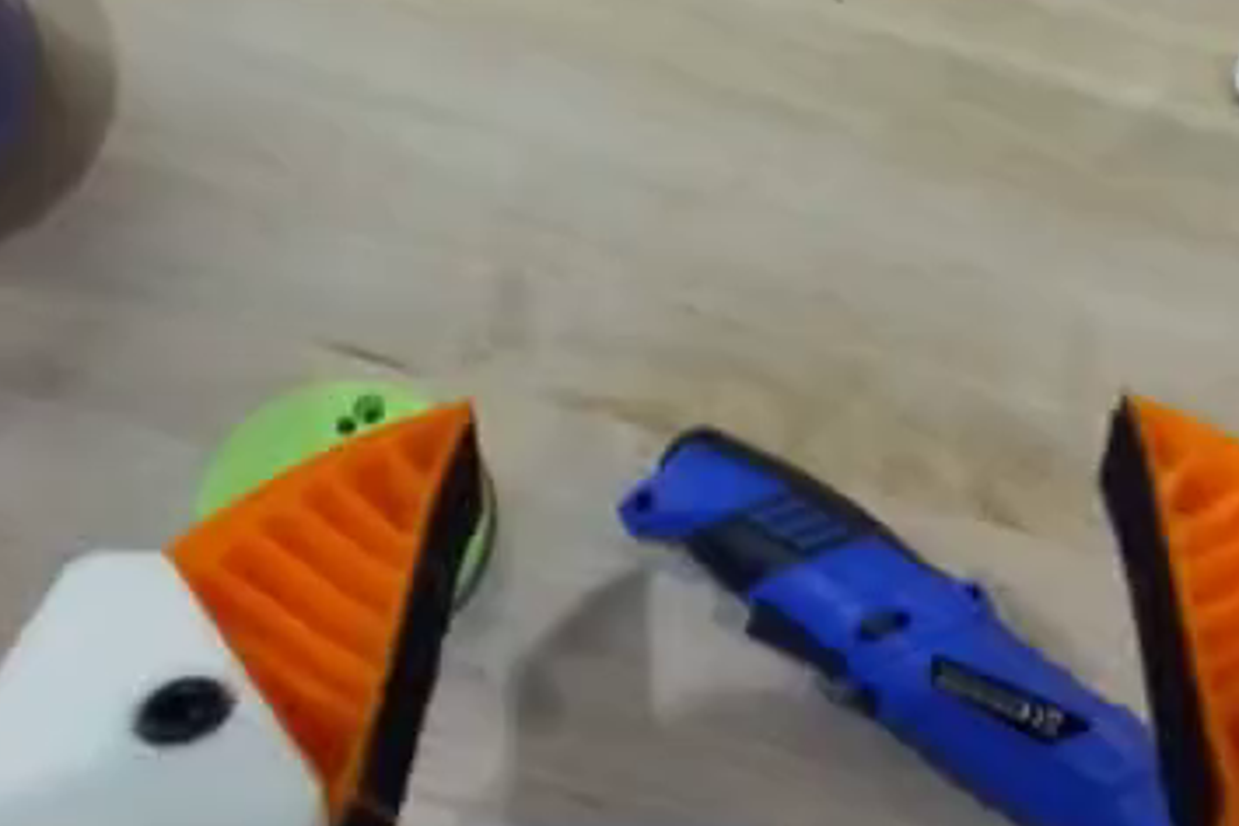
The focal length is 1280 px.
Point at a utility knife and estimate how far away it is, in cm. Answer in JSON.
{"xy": [908, 649], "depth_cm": 36.2}
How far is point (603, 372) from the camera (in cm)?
45.1
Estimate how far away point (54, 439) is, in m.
0.42
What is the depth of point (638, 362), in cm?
45.4
